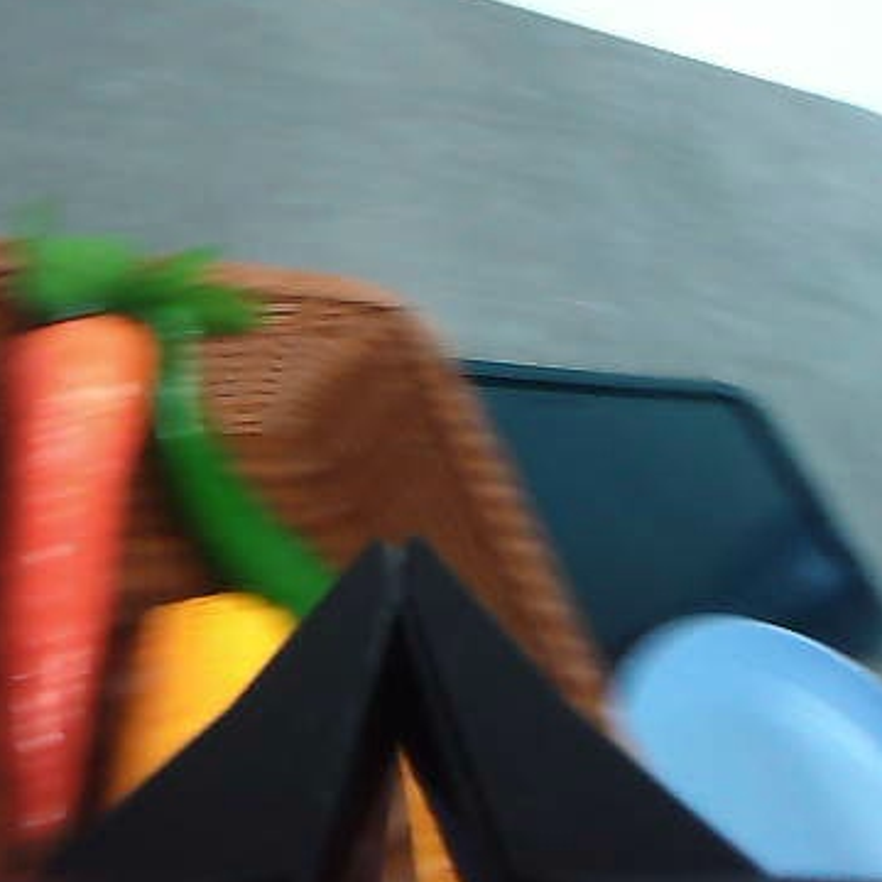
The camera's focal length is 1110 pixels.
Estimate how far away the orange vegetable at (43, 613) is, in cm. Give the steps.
Actual span: about 13.6 cm
Endpoints: (9, 833), (89, 317)
Span in pixels = sqrt((89 - 9)^2 + (833 - 317)^2) = 522 px
Distance from the camera = focal length * actual span / span in pixels = 1110 * 13.6 / 522 = 28.9 cm
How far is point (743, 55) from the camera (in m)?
1.03
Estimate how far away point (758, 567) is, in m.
0.51
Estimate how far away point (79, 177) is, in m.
0.49
